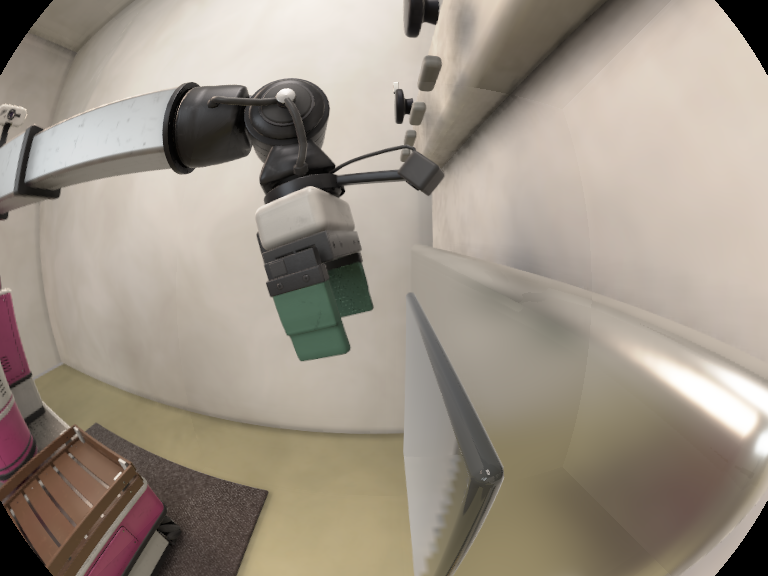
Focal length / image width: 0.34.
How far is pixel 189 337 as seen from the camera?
32.25 inches

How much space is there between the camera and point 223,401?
34.40 inches

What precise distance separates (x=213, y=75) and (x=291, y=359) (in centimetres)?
112.0

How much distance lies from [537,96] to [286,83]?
0.19 meters

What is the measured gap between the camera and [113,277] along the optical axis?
76.9 cm

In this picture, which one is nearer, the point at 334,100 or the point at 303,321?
the point at 303,321

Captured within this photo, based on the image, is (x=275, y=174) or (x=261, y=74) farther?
(x=261, y=74)

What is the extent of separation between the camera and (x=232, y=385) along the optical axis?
33.72 inches

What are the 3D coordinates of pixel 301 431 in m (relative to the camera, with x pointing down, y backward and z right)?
(0.557, -0.888, -0.320)

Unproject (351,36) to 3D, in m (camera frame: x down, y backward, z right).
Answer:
(-0.865, -0.612, -0.112)

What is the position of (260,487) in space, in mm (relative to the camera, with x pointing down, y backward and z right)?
(617, -591, -382)

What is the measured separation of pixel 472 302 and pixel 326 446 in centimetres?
92.4

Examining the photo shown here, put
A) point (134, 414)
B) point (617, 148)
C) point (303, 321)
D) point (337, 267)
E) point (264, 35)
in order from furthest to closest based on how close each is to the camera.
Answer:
point (134, 414) > point (264, 35) > point (337, 267) > point (303, 321) > point (617, 148)

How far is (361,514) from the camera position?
0.54 m

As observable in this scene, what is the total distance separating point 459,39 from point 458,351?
0.809ft

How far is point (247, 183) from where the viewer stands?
717mm

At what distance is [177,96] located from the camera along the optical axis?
0.418 feet

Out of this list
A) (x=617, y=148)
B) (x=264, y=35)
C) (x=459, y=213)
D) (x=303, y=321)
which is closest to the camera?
(x=617, y=148)

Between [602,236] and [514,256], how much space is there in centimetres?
10.5

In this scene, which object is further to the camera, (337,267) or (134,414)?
(134,414)

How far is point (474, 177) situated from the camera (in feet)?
0.94

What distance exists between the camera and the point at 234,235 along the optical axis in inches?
29.47

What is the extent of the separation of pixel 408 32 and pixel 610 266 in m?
0.22
